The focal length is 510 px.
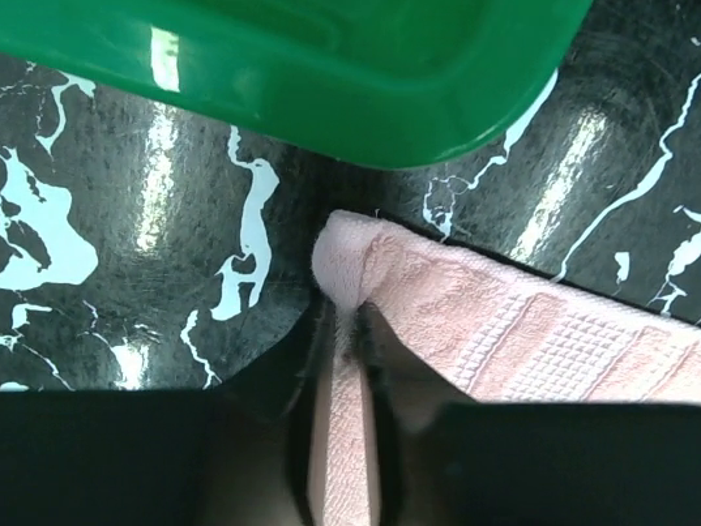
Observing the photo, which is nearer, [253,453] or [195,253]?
[253,453]

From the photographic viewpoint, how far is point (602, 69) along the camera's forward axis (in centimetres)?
12.1

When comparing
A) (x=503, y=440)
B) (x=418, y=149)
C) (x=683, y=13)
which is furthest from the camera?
(x=683, y=13)

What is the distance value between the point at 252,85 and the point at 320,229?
82 millimetres

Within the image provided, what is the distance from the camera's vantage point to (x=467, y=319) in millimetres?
153

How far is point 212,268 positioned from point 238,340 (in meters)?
0.027

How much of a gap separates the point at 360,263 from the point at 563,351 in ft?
0.245

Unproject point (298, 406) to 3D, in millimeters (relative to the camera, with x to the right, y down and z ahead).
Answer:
(-7, 20, 72)

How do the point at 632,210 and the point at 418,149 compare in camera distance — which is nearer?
the point at 418,149

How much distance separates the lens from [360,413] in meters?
0.169

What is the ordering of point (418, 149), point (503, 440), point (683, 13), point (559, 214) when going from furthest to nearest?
point (559, 214) → point (683, 13) → point (418, 149) → point (503, 440)

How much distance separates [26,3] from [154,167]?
7.7 centimetres

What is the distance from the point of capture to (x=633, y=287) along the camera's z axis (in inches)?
6.15

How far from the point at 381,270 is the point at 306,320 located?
0.030 meters

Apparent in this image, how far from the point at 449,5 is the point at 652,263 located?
0.124m

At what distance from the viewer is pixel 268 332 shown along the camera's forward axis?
6.13 inches

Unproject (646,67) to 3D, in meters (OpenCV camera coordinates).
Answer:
(0.072, -0.048, 0.121)

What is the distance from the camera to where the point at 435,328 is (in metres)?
0.154

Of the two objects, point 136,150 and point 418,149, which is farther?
point 136,150

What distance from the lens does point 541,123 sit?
5.00 inches

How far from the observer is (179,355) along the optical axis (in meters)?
0.158

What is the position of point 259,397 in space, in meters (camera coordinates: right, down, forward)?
(-0.014, 0.020, 0.078)

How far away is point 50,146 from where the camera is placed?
0.122 m
